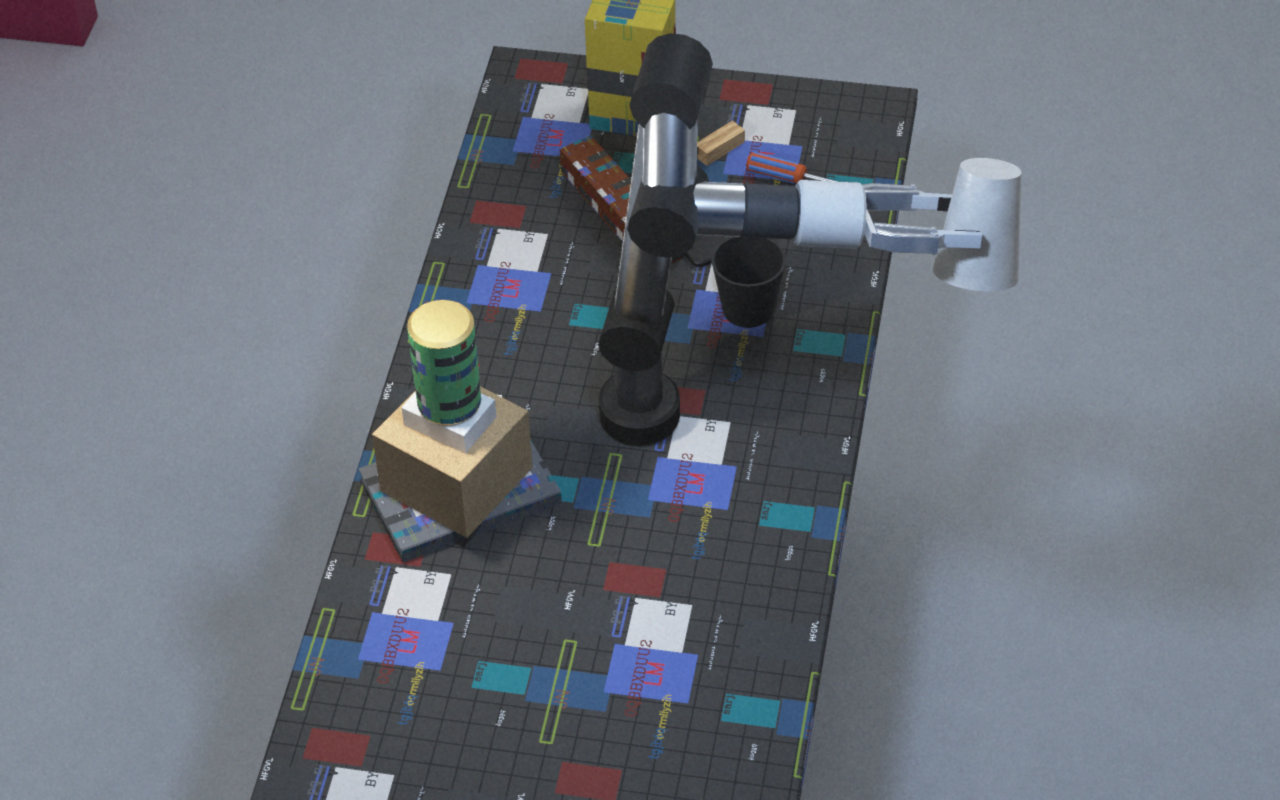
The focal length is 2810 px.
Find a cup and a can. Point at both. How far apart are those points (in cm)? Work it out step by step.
Cup: at (990, 215), depth ≈ 269.2 cm
Can: at (444, 362), depth ≈ 278.4 cm
Offset in the image plane ≈ 54.8 cm
Depth offset = 278.4 - 269.2 = 9.2 cm
Straight-line distance = √(offset in the image plane² + depth offset²) = √(54.8² + 9.2²) = 55.6 cm
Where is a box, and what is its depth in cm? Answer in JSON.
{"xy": [620, 56], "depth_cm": 325.8}
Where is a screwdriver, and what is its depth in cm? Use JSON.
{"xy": [779, 168], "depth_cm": 327.5}
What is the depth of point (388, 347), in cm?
398.1
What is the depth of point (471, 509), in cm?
289.4
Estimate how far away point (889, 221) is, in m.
3.241
